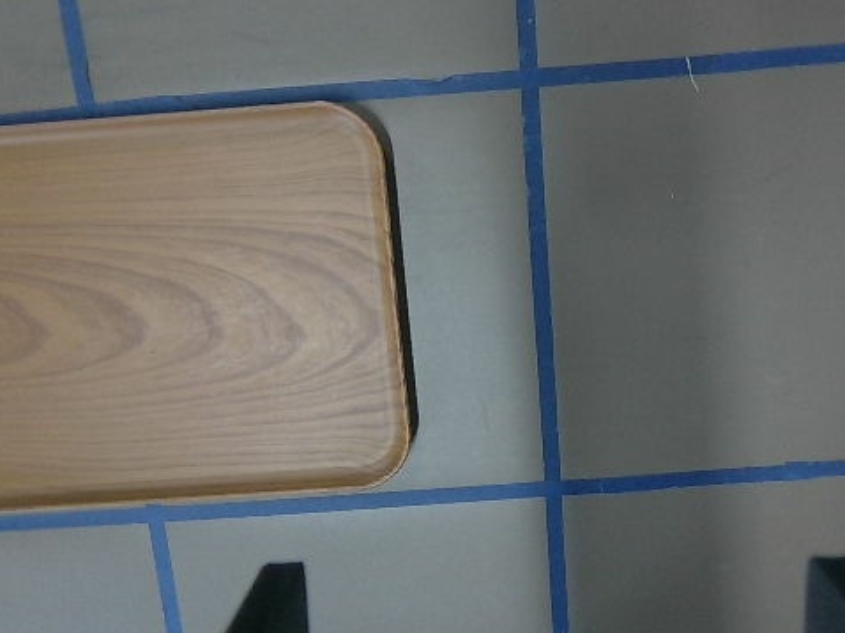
Does the TCP fall short of the tray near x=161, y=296 after 10 cm along its heading? (yes/no)
yes
Does the end effector have to travel left to line up with the tray? (yes/no)
yes
image from the wrist: is it up or down to get on the tray
Up, in its own frame.
